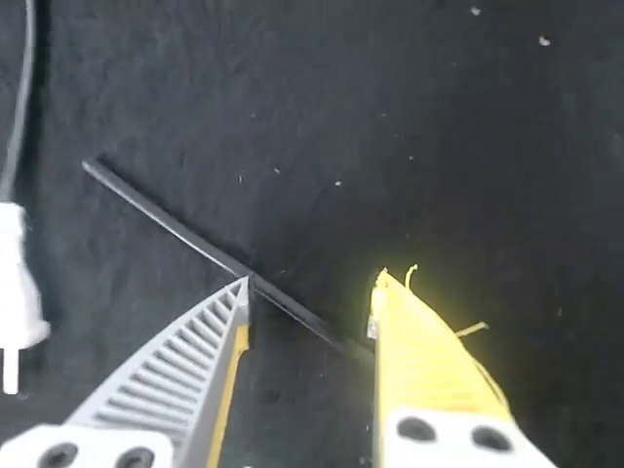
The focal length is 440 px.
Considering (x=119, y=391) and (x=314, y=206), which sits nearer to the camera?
(x=119, y=391)

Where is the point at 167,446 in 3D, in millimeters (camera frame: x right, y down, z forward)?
(-21, 34, 69)

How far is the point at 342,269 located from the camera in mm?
138

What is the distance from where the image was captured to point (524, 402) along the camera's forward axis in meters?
0.14

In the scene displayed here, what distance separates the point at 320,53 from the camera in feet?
0.45

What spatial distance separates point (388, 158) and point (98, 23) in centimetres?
9.6

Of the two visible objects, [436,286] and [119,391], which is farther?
[436,286]

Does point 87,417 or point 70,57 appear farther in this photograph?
point 70,57

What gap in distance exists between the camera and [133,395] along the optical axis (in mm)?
83

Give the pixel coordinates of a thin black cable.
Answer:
(176,227)

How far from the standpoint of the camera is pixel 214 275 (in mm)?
136

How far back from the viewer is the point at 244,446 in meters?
0.14

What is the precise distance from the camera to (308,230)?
0.450 feet

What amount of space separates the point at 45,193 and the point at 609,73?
0.586 feet

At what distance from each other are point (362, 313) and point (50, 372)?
0.10 meters

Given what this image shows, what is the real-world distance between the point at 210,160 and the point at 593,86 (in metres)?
0.12

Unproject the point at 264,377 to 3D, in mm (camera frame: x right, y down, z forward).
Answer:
(-11, 47, 138)

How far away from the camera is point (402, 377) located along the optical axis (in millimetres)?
90

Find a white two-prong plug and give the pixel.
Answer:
[15, 293]
